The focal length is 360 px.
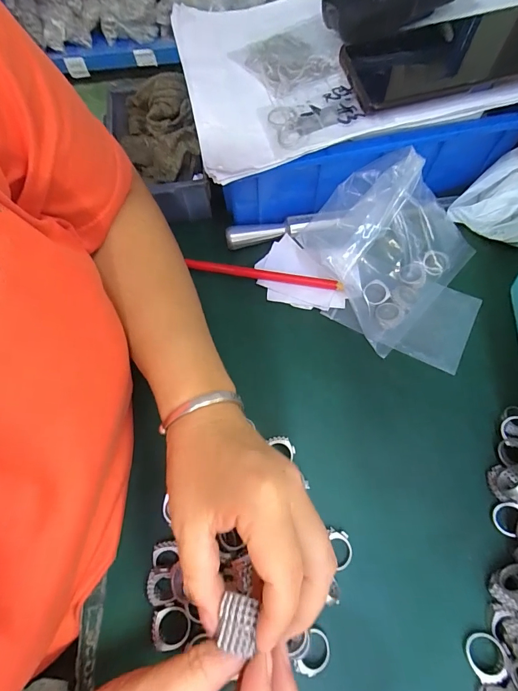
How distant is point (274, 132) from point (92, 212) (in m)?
0.156

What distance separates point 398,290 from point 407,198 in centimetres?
7.8

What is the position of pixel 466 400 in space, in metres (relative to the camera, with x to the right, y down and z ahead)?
(0.170, 0.045, 0.298)

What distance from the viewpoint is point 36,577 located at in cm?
17.3

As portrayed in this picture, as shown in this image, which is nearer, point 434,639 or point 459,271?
point 434,639

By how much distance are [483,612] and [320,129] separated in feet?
1.180

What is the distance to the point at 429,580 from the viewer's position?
253mm

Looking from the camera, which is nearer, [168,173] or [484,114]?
[484,114]

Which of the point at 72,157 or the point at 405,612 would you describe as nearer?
the point at 72,157

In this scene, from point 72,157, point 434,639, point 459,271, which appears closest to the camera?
point 72,157

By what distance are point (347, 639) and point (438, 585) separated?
2.86 inches

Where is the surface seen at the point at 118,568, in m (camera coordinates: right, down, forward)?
(-0.101, 0.160, 0.262)

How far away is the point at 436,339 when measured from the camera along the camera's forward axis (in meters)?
0.317

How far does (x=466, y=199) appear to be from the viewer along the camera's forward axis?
341 mm

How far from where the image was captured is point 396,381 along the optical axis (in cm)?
30.9

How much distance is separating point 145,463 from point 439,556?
22.6 centimetres

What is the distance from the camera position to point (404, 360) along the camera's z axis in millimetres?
314

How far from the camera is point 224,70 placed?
329 mm

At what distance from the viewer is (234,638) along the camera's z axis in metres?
0.175

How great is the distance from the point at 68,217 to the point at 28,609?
20.1 cm

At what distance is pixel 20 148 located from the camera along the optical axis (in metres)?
0.163

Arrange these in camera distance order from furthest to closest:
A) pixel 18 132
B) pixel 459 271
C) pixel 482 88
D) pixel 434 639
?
pixel 459 271
pixel 482 88
pixel 434 639
pixel 18 132

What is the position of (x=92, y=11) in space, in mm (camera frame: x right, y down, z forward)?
(-775, -1552, 1689)
